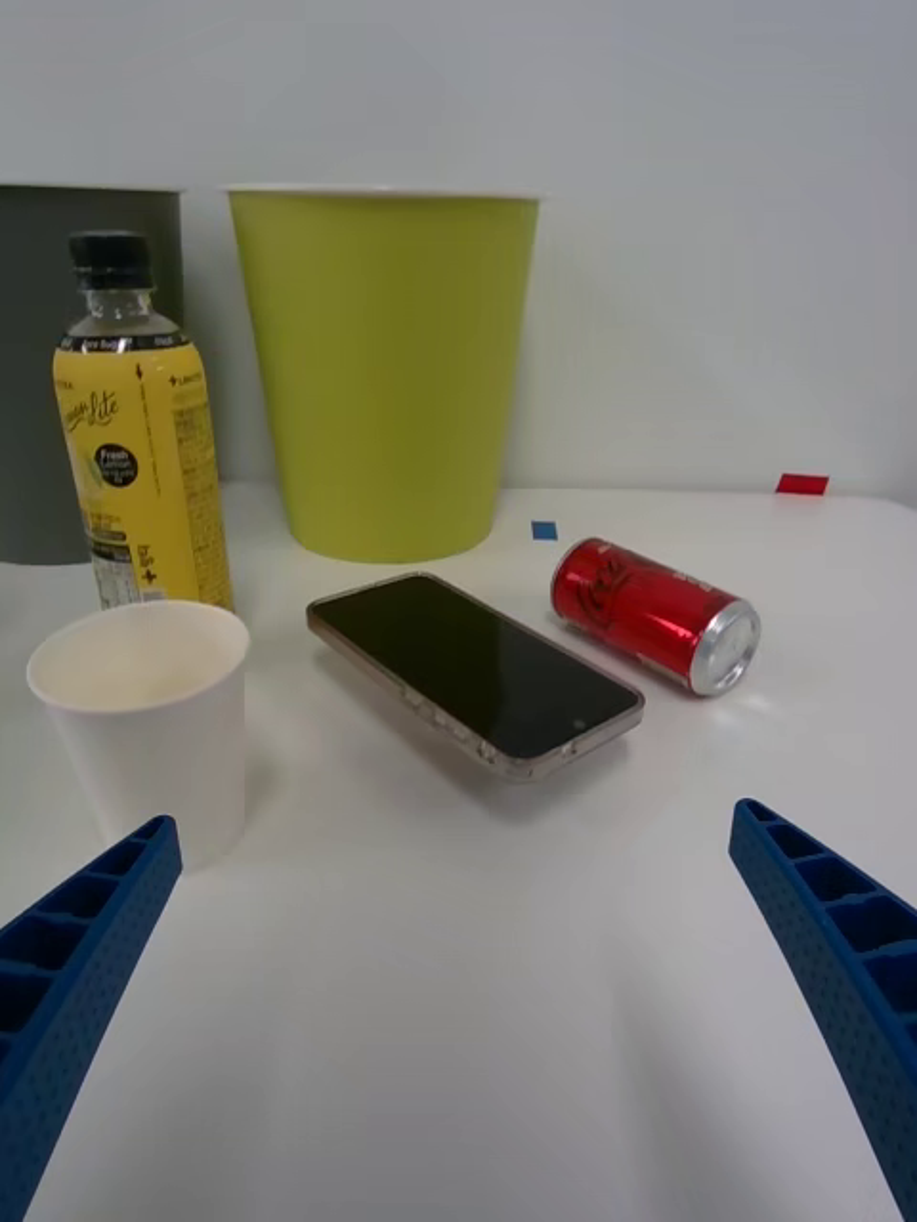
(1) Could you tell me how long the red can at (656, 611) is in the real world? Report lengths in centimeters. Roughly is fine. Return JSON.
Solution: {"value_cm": 11}
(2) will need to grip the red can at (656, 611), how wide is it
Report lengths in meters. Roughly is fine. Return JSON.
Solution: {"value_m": 0.05}
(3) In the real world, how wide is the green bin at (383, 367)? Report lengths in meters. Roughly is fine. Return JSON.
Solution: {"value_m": 0.17}
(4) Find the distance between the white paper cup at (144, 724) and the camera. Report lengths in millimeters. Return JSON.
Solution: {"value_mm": 231}
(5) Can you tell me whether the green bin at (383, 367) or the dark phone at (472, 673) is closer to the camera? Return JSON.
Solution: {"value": "dark phone"}
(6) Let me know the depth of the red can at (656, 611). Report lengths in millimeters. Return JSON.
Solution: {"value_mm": 380}
